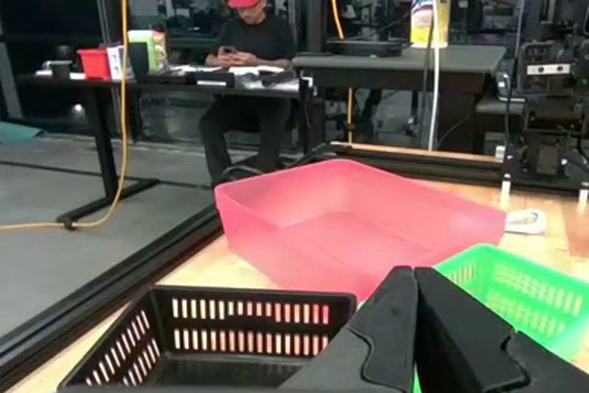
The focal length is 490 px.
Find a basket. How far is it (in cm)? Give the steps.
Pixel: (548, 304)
Edges: (464, 252), (587, 326)
Span in pixels = √((587 - 464)² + (326 - 252)²) = 144 px
Actual span ≈ 11.2 cm
Depth = focal length × actual span / span in pixels = 490 × 11.2 / 144 = 38.1 cm
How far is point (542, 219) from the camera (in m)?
0.621
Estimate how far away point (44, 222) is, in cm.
259.5
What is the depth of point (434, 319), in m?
0.082
